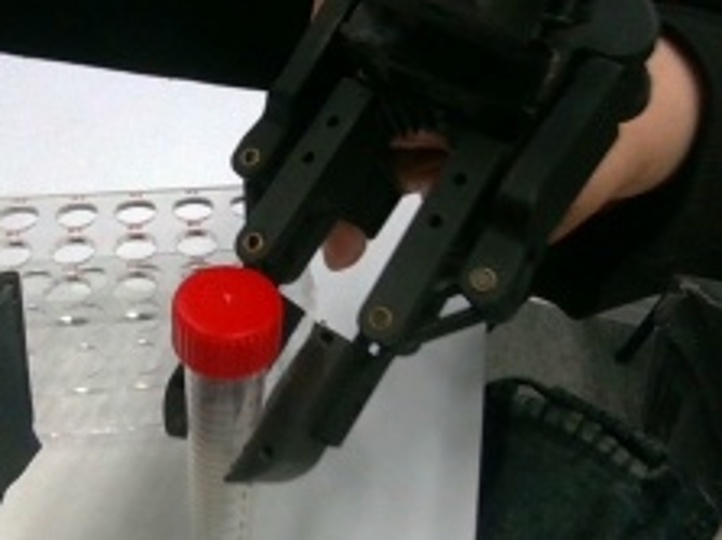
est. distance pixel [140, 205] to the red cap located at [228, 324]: 183 millimeters
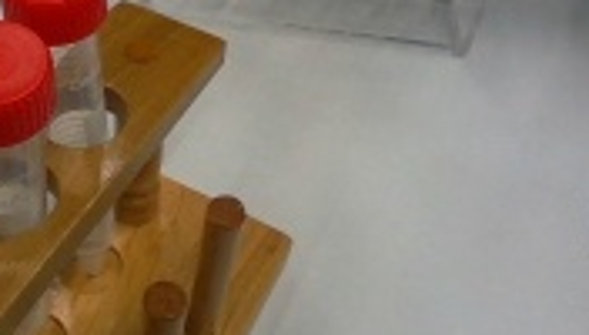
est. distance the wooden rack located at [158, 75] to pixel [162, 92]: 6 millimeters
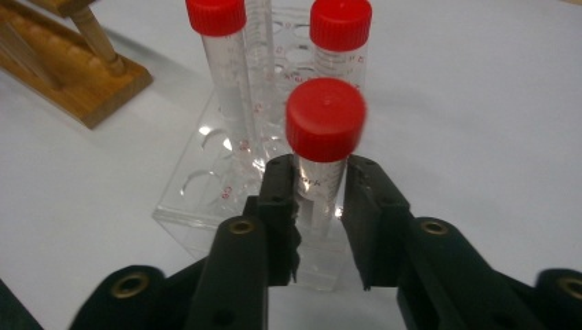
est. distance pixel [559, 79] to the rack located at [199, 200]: 318 millimeters
